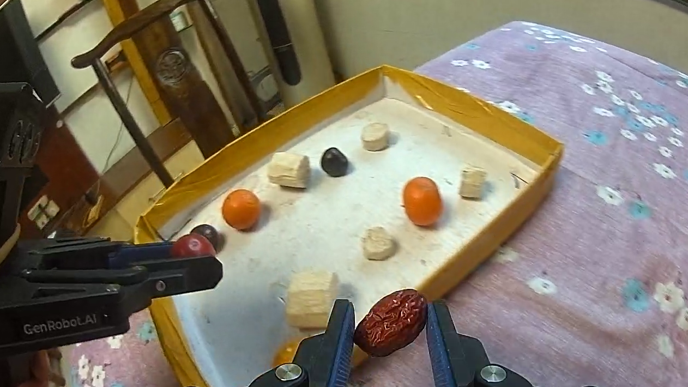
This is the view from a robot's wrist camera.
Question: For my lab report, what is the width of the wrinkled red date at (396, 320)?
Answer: Around 19 mm across.

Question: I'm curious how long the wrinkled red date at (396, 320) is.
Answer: Approximately 29 mm.

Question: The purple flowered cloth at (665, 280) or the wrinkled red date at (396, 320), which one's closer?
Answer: The wrinkled red date, it seems.

